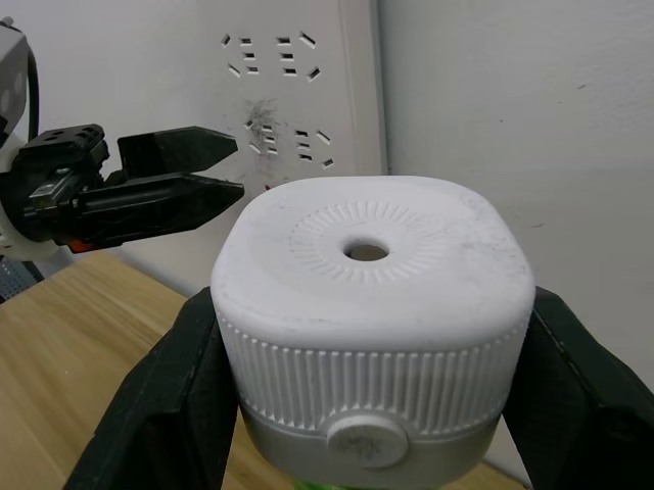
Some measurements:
I'd like the distance from the camera to the mosquito repellent heater at (373, 317).
59 mm
Is the point at (54, 196) nearer the camera than the point at (291, 160) is?
yes
I'm trying to figure out if the point at (460, 448) or the point at (465, 91) is closer to the camera. Which?
the point at (460, 448)
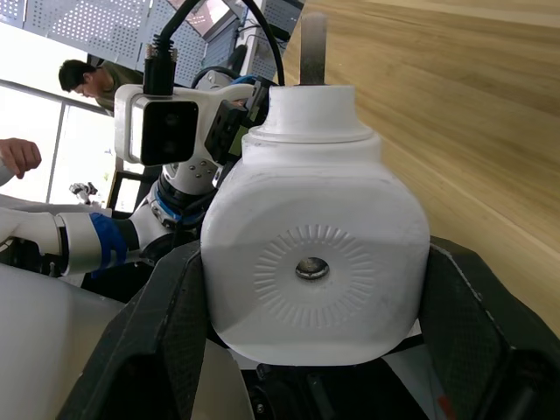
I'd like the distance from the camera to the point at (459, 101).
323 mm
Is the point at (466, 68) nearer the camera than the point at (360, 129) is?
no
I'm trying to figure out if the point at (433, 122) or the round vent at (312, 269) is closer to the camera. Which?
the round vent at (312, 269)
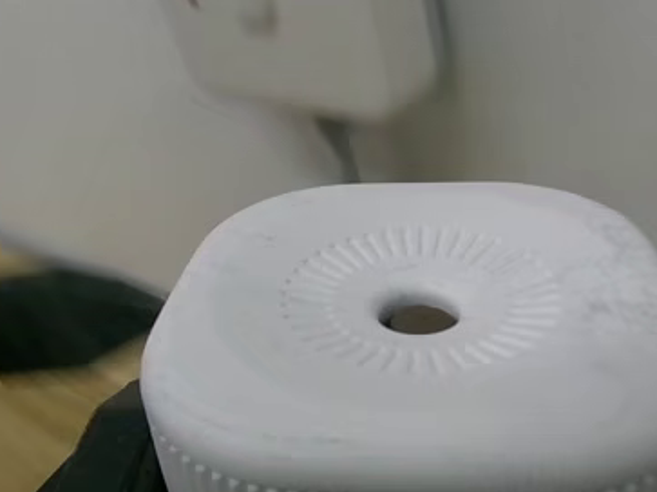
I'd like the distance from the camera to the heater at (433, 359).
66 mm
Is the point at (467, 398) nearer the camera than the point at (505, 259) is?
yes
I'm trying to figure out if the point at (42, 319) or the point at (599, 216) is closer to the camera. Which?
the point at (599, 216)
